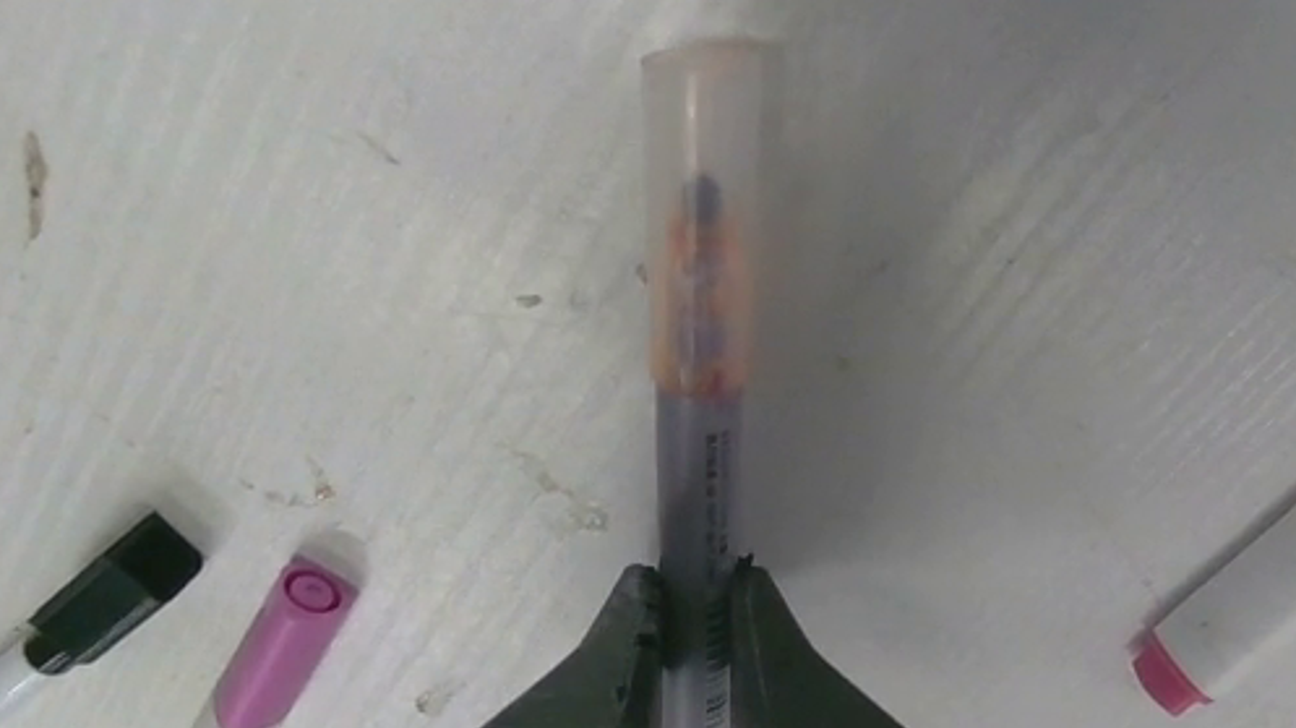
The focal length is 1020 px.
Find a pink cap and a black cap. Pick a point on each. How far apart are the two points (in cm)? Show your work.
Pink cap: at (309, 604), depth ≈ 15.8 cm
Black cap: at (142, 572), depth ≈ 15.5 cm
Difference in the image plane ≈ 2.5 cm
Depth difference = 15.8 - 15.5 = 0.3 cm
Distance = sqrt(difference in the image plane^2 + depth difference^2) = sqrt(2.5^2 + 0.3^2) = 2.5 cm
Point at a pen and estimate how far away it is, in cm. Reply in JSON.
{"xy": [702, 90], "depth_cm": 12.0}
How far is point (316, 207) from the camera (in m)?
0.136
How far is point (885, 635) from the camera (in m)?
0.157
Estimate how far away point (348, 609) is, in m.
0.163
